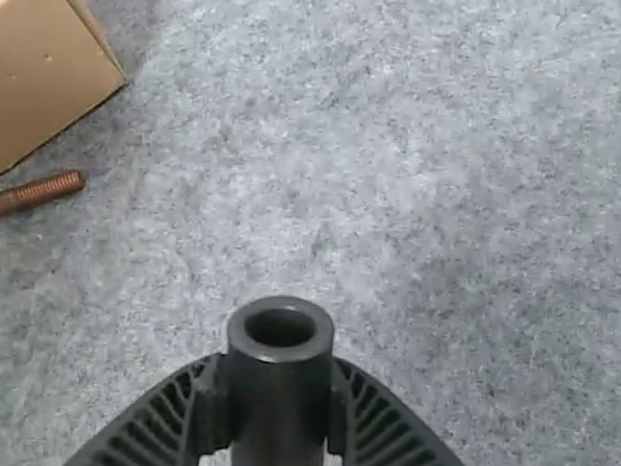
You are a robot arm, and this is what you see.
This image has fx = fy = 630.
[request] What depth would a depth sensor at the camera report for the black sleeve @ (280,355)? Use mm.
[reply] 112 millimetres
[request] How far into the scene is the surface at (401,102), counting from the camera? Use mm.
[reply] 269 millimetres
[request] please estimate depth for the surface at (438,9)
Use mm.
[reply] 287 millimetres
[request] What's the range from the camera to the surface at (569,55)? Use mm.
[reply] 263 millimetres
